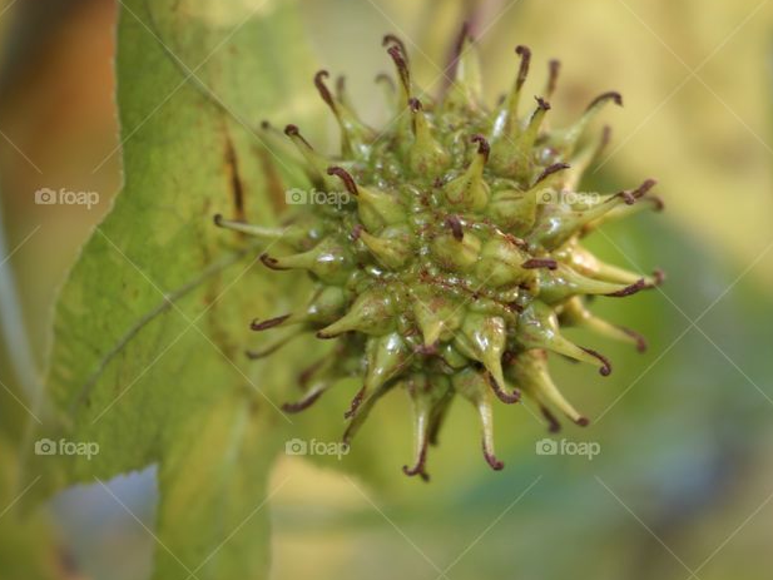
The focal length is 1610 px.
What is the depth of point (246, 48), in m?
0.139
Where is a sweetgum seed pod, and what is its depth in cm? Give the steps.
Pixel: (447, 252)
Endpoints: (346, 440), (556, 64)
Span in the image = sqrt((556 - 346)**2 + (440 - 64)**2) = 431 px
Actual span ~ 3.5 cm
Distance from the camera = focal length * actual span / span in the image = 1610 * 3.5 / 431 = 13.1 cm
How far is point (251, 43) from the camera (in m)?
0.139
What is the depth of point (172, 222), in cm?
13.4
